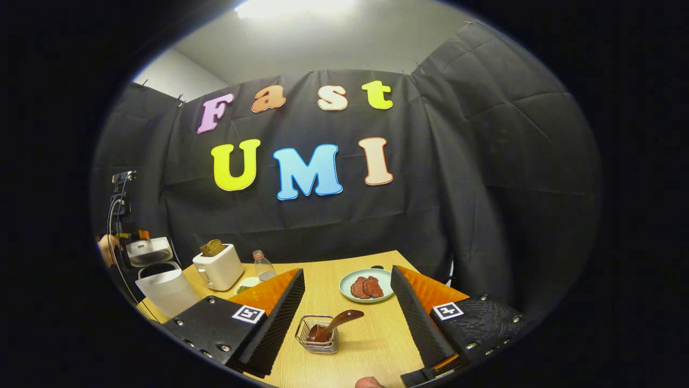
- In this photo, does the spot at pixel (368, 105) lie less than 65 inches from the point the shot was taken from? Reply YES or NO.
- YES.
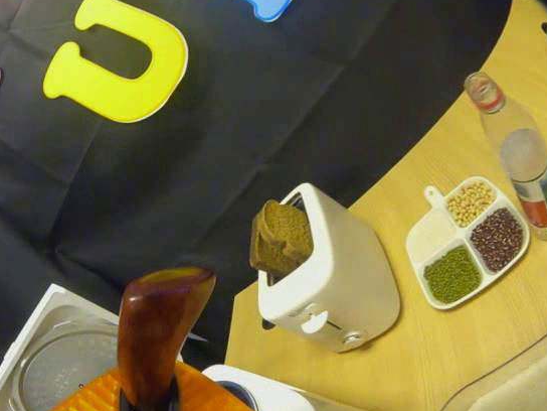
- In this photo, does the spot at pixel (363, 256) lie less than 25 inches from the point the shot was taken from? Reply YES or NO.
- YES.
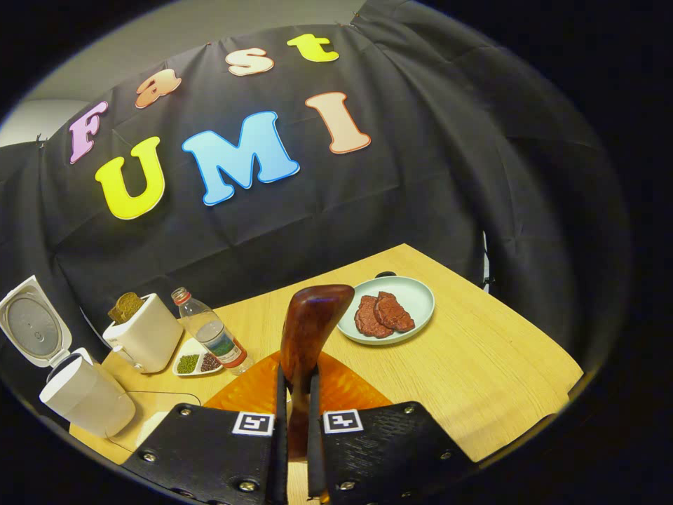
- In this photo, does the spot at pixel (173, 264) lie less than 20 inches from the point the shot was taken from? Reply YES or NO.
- NO.
